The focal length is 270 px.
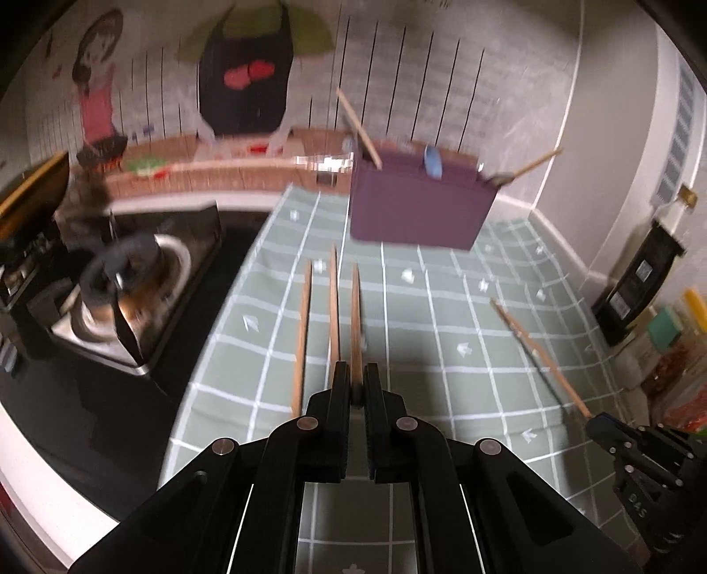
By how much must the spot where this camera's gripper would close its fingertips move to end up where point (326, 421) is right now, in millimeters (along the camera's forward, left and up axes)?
(-48, 9, -5)

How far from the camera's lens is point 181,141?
358 millimetres

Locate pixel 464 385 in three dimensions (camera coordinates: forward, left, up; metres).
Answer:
(0.214, -0.095, -0.075)

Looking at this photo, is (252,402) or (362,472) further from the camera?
(252,402)

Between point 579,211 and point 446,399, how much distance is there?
14.60 inches

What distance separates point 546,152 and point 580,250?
0.634 feet

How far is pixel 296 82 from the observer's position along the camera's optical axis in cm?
30.8

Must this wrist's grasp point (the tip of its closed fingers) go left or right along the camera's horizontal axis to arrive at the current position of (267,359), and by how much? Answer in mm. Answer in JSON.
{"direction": "left", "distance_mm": 71}

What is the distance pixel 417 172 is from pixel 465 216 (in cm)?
9.2

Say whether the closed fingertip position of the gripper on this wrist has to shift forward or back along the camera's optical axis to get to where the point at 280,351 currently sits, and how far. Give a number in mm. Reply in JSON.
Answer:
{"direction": "forward", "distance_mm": 88}

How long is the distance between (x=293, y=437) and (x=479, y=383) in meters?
0.198

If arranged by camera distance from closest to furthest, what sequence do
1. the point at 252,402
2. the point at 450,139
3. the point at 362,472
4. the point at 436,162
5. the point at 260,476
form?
the point at 260,476
the point at 362,472
the point at 252,402
the point at 436,162
the point at 450,139

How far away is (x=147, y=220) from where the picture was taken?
34.2 centimetres

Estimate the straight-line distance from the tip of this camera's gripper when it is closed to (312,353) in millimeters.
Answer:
99

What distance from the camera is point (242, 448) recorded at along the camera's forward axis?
6.9 centimetres

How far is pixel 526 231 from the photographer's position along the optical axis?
40.8cm

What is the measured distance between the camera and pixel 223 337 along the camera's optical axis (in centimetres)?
21.0

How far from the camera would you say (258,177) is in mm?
412

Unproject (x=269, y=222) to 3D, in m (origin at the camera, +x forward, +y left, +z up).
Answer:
(0.339, 0.113, 0.101)

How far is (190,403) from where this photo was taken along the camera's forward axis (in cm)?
16.2

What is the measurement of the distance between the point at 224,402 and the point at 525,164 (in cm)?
55.1

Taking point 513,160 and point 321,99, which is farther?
point 513,160

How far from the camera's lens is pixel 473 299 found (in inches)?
11.56

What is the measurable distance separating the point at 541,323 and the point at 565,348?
0.046m

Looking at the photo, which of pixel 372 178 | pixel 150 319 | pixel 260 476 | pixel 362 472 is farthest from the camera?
pixel 372 178

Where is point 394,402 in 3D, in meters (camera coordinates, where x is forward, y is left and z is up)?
(0.094, -0.015, -0.038)

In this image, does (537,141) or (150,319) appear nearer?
(150,319)
